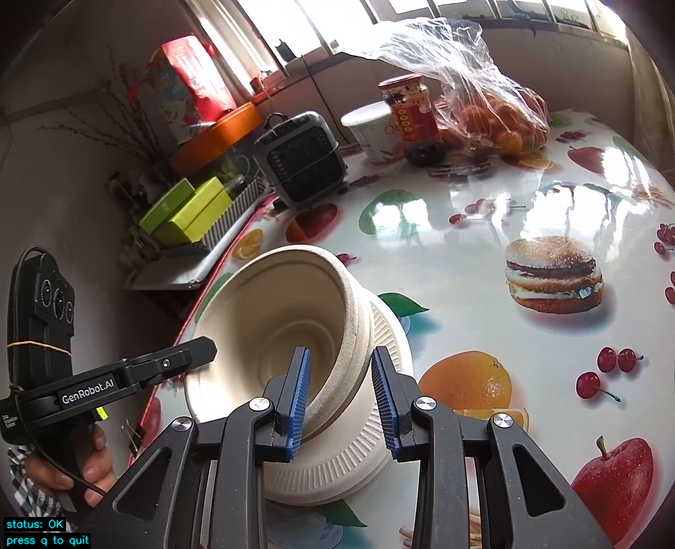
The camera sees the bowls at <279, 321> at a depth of 193 millimeters.
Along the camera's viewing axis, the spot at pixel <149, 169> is 700 millimeters out.
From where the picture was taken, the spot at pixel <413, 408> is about 77 millimeters away.
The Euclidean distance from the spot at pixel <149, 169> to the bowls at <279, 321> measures 943 millimeters.
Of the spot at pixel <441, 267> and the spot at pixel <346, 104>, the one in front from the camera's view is the spot at pixel <441, 267>.
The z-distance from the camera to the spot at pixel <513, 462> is 46 millimeters.
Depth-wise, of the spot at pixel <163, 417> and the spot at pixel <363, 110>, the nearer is the spot at pixel <163, 417>.
